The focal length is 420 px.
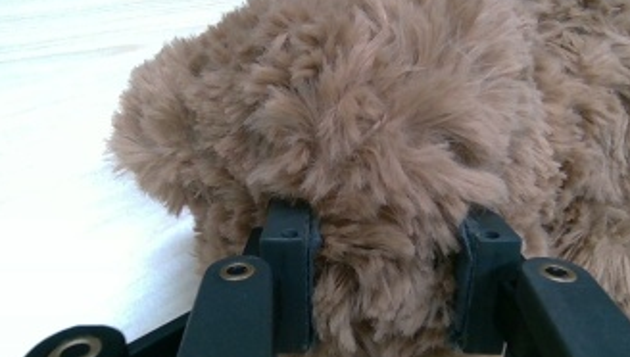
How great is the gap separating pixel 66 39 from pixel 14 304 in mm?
160

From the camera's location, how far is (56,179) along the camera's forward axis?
0.20 m

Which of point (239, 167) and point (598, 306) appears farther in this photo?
point (239, 167)

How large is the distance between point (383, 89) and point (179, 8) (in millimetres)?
246

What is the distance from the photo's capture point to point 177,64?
0.11 meters

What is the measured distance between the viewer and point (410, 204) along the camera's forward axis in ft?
0.27

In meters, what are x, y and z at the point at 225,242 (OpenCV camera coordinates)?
(-0.022, 0.016, 0.105)

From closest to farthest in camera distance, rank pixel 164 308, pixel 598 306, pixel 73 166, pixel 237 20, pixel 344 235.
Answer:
pixel 598 306
pixel 344 235
pixel 237 20
pixel 164 308
pixel 73 166

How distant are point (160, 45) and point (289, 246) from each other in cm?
22.6

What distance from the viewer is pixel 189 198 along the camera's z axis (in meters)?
0.11

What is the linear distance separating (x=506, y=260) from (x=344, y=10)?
62 millimetres

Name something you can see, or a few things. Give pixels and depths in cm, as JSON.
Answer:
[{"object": "toy", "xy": [381, 158], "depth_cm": 8.3}]

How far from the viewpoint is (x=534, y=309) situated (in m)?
0.06

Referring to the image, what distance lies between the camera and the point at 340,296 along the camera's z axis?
83 millimetres

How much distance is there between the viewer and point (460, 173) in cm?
8.4

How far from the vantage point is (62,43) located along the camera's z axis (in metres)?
0.25

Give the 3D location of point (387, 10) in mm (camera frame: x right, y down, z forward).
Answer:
(16, -38, 93)

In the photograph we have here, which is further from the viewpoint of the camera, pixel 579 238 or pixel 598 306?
pixel 579 238
